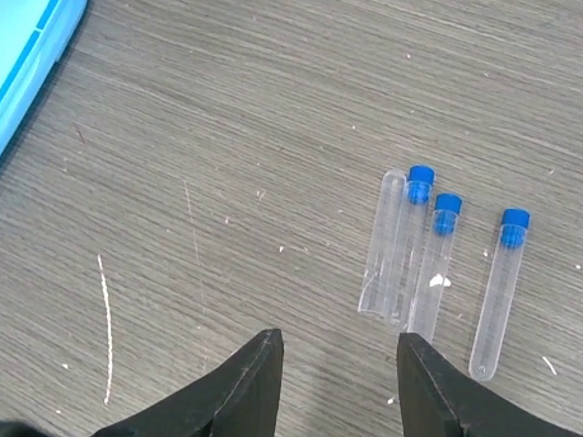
Which direction and how far sideways to align the fingertips with the blue tray at (12,22)? -> 203 mm to the left
how far forward along the gripper's pointing direction is the blue tray at (12,22) relative to the finger tips -> roughly 235 mm
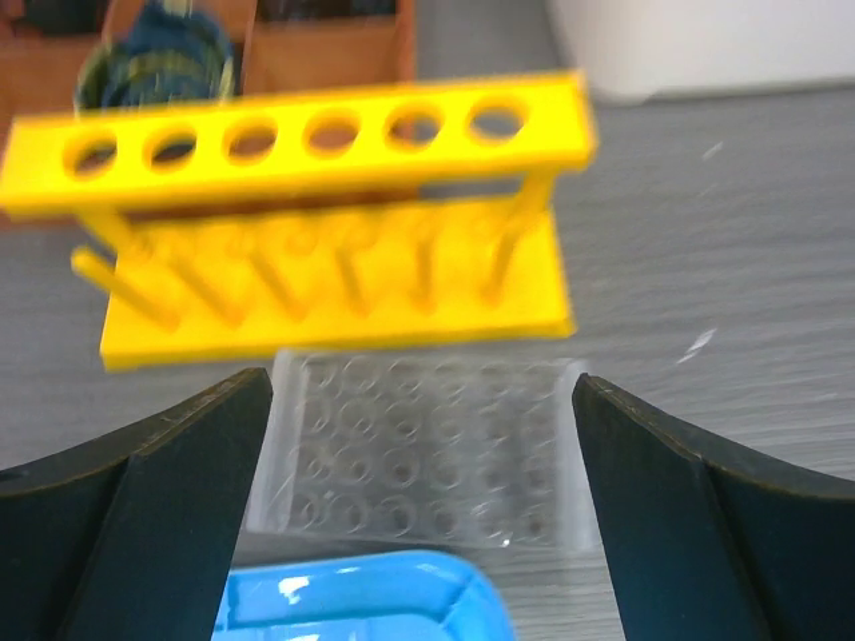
Which direction and how far sideways to align the fingertips with the yellow holed tube rack at (269,277)? -> 63 mm to the left
how far forward along the gripper's pointing direction is the yellow holed tube rack at (269,277) relative to the finger tips -> roughly 69 mm
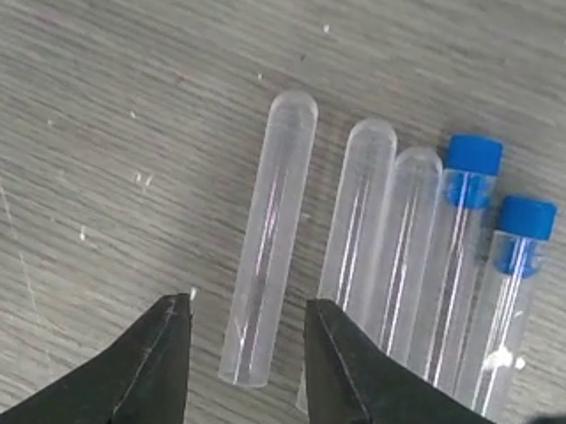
Which direction and how far sideways to align the fingertips with the tube at (290,129)? -> 11 mm to the right
how far forward along the gripper's pointing direction is the tube at (290,129) relative to the finger tips -> roughly 55 mm
